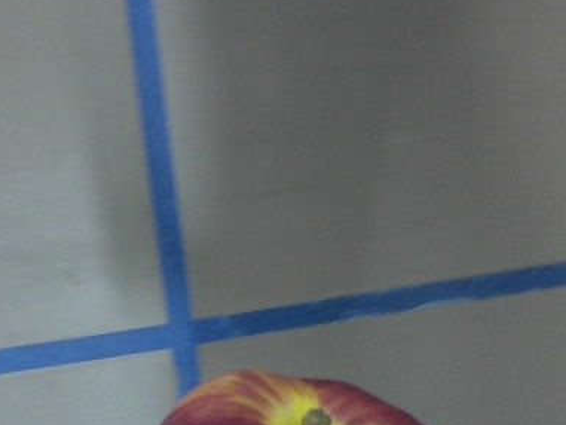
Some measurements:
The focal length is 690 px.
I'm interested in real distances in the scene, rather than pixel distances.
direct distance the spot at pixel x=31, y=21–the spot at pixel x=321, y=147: 0.108 meters
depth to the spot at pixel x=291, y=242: 0.251 meters
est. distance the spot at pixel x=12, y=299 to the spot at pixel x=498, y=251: 0.178 meters
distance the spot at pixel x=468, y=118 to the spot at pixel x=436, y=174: 0.023 meters
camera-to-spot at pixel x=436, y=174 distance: 0.257 meters
